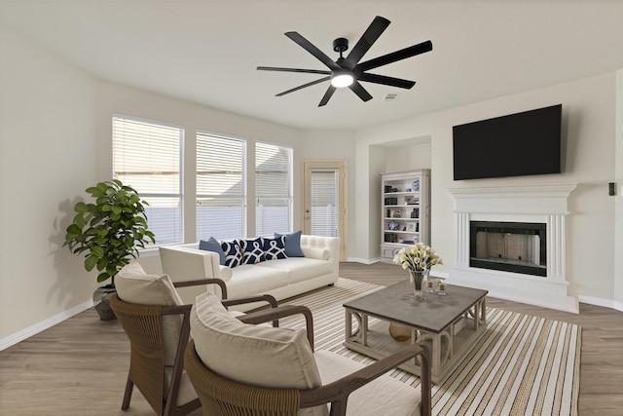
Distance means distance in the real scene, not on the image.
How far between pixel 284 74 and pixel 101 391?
3422 millimetres

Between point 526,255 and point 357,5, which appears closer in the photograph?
point 357,5

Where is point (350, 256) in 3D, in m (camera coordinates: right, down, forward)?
(0.85, 1.05, 6.51)

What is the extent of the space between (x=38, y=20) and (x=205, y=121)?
93.7 inches

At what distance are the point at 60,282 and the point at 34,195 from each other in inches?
38.9

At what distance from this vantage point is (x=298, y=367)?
0.85m

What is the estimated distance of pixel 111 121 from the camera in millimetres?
3922

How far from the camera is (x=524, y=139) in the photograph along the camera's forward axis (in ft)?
13.3

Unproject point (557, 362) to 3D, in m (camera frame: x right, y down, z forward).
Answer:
(1.94, 1.22, 2.37)

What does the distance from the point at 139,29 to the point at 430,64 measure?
297 cm

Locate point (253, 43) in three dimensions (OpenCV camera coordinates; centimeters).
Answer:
(-57, -161, 294)

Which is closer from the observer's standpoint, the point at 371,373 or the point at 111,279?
the point at 371,373

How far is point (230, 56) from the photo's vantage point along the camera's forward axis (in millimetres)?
3211

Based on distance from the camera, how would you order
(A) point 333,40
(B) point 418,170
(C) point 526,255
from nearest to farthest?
(A) point 333,40 → (C) point 526,255 → (B) point 418,170

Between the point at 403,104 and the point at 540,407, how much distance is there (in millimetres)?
4098

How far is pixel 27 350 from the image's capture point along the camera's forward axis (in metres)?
2.59

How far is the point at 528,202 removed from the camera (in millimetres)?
4051

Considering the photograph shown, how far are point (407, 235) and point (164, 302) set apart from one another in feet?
17.8

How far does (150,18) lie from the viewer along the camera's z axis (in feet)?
8.36

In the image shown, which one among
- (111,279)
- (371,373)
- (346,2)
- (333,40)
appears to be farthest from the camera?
(111,279)

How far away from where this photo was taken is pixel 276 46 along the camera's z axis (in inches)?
118

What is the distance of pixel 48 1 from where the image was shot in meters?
2.36

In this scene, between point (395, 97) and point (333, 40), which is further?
point (395, 97)
